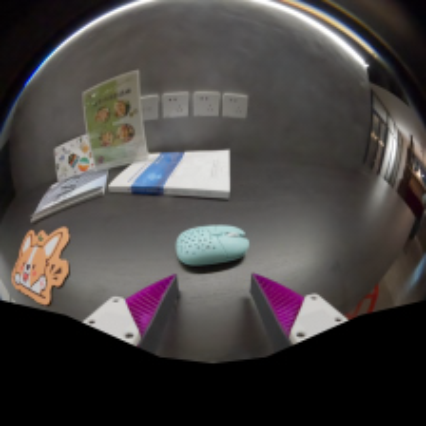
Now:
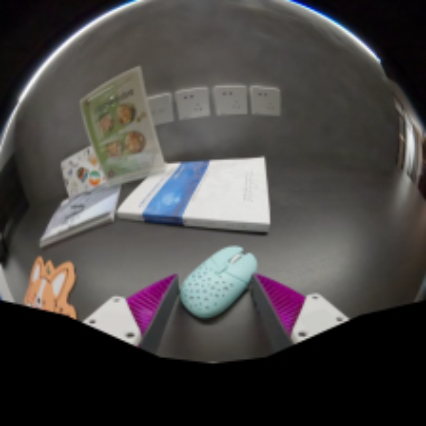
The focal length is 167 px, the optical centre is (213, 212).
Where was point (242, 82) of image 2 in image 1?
[217, 90]
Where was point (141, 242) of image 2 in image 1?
[130, 206]
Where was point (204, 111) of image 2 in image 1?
[184, 111]
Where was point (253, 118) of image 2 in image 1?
[223, 120]
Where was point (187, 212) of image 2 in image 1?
[167, 183]
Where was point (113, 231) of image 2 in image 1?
[104, 201]
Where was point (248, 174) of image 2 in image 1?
[215, 161]
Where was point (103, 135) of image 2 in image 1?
[99, 125]
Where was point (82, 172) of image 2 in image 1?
[73, 158]
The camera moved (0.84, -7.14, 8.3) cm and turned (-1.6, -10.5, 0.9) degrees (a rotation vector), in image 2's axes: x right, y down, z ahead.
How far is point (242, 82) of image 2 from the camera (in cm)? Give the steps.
Match in image 1: (217, 90)
Lens distortion: too large to triangulate
Depth by eye ≈ 34.4 cm
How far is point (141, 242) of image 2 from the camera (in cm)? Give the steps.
Match in image 1: (130, 206)
Lens distortion: too large to triangulate
Depth by eye ≈ 26.6 cm
